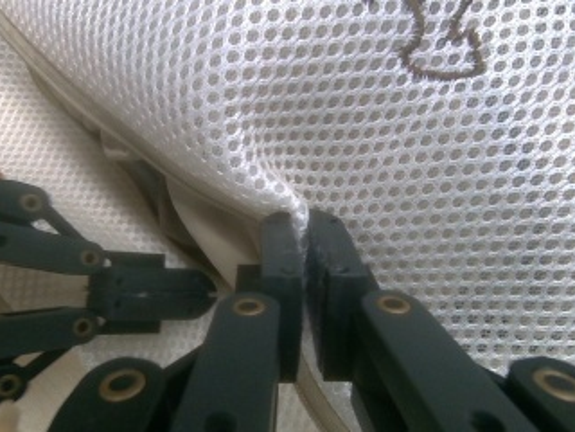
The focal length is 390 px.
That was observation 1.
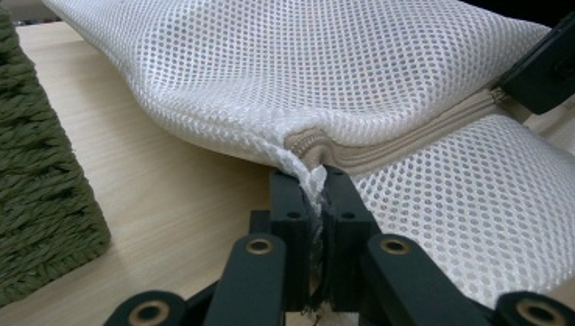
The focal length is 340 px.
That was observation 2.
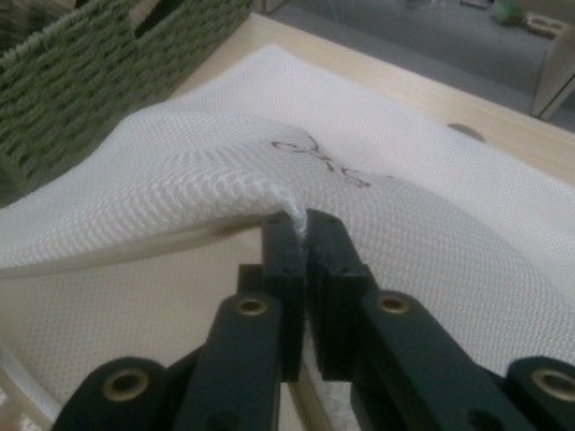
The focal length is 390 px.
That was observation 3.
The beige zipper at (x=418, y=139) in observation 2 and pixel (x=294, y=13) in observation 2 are 11 centimeters apart.
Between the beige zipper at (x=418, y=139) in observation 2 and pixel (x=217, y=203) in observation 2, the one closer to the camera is the beige zipper at (x=418, y=139) in observation 2.
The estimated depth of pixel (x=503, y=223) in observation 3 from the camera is 35 centimeters.
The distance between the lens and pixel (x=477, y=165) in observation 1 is 9 centimeters.
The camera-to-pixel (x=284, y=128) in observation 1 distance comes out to 9 centimeters.
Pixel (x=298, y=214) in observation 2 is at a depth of 8 centimeters.
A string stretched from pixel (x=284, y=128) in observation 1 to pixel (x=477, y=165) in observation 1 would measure 4 centimeters.
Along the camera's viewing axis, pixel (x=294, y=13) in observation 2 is 21 centimeters out.
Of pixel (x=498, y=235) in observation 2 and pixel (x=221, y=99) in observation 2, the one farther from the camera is pixel (x=221, y=99) in observation 2.
